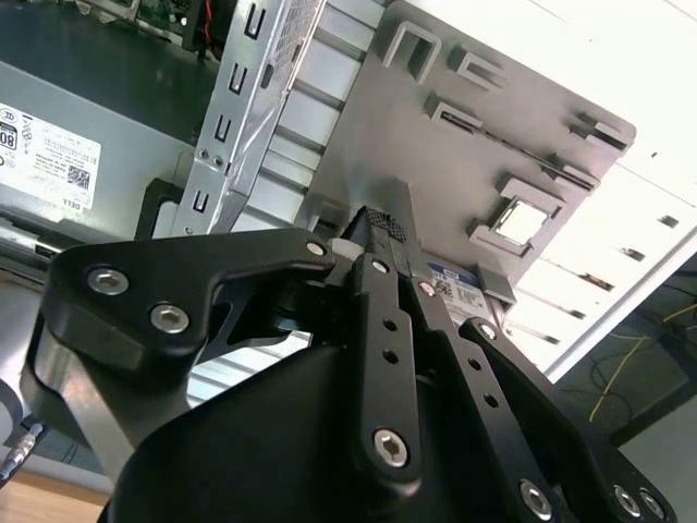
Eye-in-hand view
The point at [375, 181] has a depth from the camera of 37 cm.
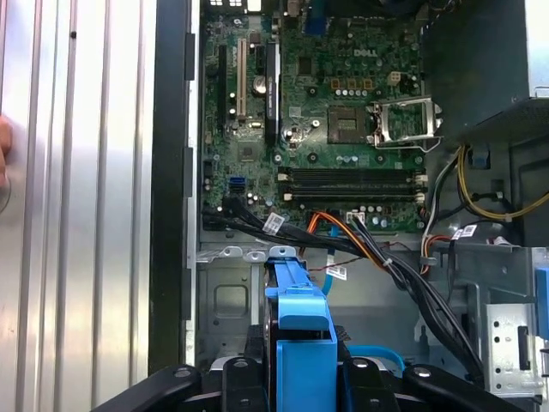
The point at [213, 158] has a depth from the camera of 37 cm.
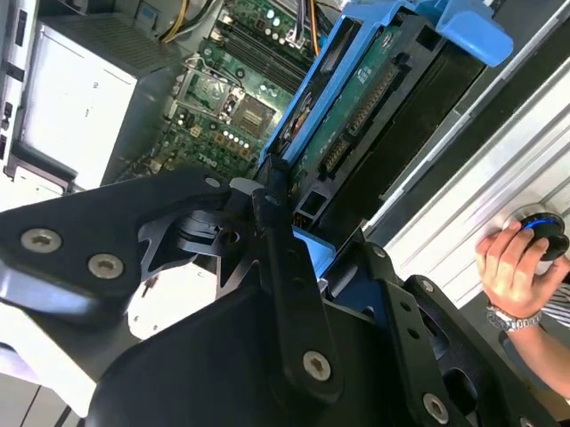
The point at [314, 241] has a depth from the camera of 13 cm.
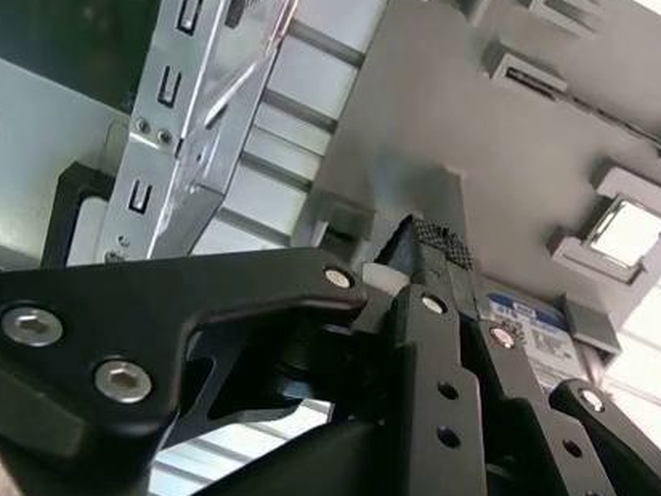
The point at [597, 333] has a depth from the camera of 37 cm.
